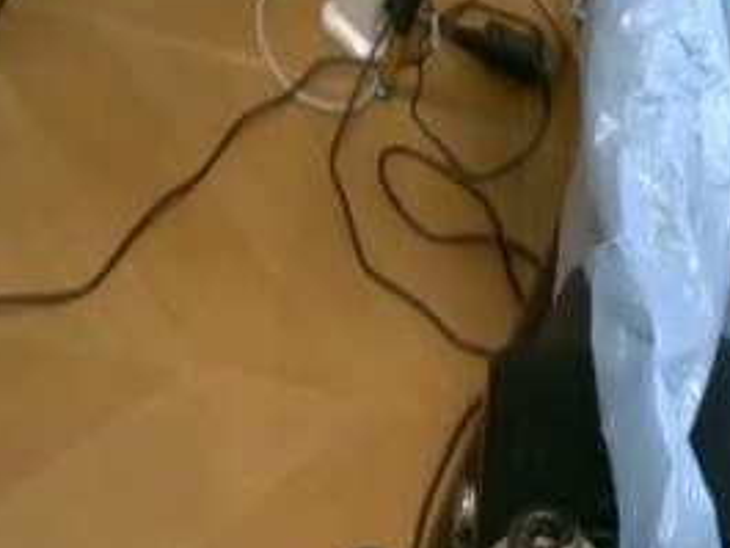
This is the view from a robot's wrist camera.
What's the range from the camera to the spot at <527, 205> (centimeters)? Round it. Its depth is about 119 centimeters.
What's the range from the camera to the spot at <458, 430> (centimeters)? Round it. Its depth is about 99 centimeters.
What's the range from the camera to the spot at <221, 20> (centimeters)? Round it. Its depth is about 125 centimeters.
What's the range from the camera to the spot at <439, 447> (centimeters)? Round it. Its depth is about 99 centimeters.
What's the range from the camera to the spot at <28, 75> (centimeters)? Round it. Its depth is about 115 centimeters.
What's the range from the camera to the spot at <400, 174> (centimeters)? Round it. Its depth is about 118 centimeters.
